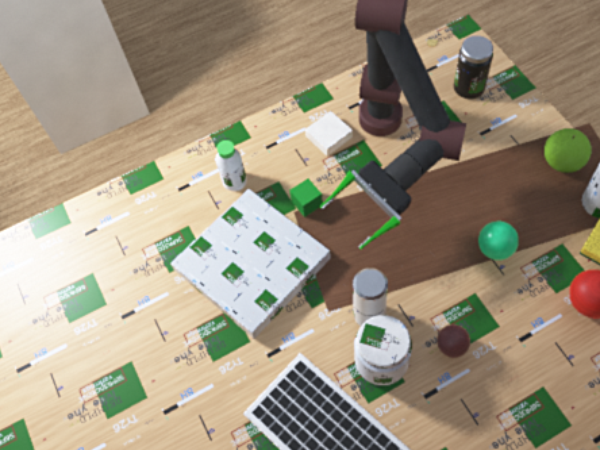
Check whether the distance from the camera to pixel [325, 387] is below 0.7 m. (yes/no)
No

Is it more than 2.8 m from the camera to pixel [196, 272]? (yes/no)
No

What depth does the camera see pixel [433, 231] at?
~1.25 m

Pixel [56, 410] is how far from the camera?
~1.15 m

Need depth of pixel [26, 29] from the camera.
~1.86 m

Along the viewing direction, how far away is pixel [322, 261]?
~1.21 m

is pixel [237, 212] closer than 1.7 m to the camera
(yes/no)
Yes

